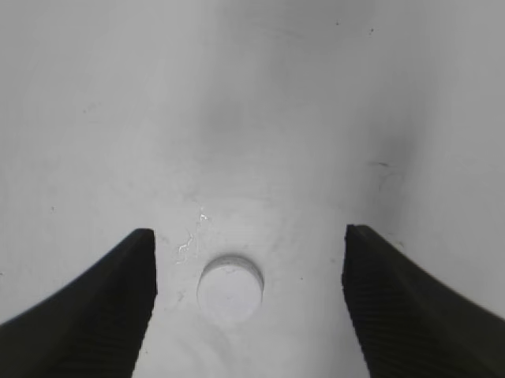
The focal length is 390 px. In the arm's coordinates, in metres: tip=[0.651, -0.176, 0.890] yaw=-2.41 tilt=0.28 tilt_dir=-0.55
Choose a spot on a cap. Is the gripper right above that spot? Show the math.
Cap: pixel (230, 287)
Where the gripper would land: (262, 189)
Gap right in the image: about -0.019 m
Gap up in the image: about -0.059 m
Image right, in the arm's axes = (cos(yaw), sin(yaw)) = (cos(-2.41), sin(-2.41)) = (-0.744, -0.668)
Image up, in the arm's axes = (-sin(yaw), cos(yaw)) = (0.668, -0.744)
Move = gap right * image right + gap up * image up = -0.019 * (-0.744, -0.668) + (-0.059) * (0.668, -0.744) = (-0.025, 0.057) m
New position = tip + move = (0.651, -0.176) + (-0.025, 0.057) = (0.626, -0.119) m
Distance to move = sqrt((-0.025)^2 + 0.057^2) = 0.062 m
Lined up (within 0.02 m)? 0.062 >= 0.02, so no
